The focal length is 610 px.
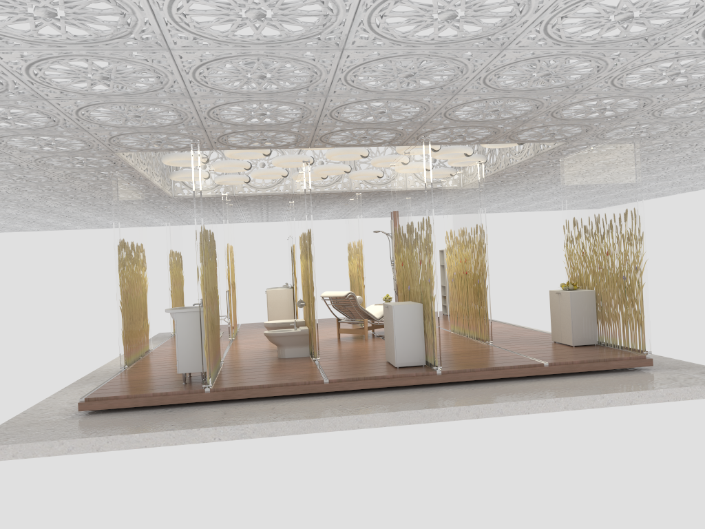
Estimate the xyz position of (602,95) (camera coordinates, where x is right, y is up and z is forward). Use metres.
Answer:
(2.51, 1.70, 6.14)

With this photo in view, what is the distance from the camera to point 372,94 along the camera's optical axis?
5.70m

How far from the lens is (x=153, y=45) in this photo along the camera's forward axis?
4201mm

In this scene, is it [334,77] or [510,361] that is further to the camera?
[510,361]

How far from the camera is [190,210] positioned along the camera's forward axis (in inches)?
597

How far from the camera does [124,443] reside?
5332 mm

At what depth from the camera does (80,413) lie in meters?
6.27

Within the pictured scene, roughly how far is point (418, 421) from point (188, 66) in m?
3.67

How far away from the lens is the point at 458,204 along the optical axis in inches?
377

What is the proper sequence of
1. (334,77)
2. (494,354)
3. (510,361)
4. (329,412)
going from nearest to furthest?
(334,77) → (329,412) → (510,361) → (494,354)

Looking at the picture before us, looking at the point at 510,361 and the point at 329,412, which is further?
the point at 510,361

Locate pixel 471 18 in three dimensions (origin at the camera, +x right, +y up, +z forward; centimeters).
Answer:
(78, 162, 403)

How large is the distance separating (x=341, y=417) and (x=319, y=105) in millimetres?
2988

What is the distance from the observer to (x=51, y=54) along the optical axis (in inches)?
169

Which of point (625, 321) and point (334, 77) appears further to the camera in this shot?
point (625, 321)

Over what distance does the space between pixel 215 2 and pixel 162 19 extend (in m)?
0.41

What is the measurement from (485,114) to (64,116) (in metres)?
4.33

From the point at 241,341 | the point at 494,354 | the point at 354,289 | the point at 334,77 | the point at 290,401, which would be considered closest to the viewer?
the point at 334,77

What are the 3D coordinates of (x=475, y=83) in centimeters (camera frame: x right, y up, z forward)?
(111, 163, 551)

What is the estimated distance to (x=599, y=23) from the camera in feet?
13.8

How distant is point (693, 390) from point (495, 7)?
4.42 m

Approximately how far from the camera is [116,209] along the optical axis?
26.8ft

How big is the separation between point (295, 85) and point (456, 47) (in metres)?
1.47
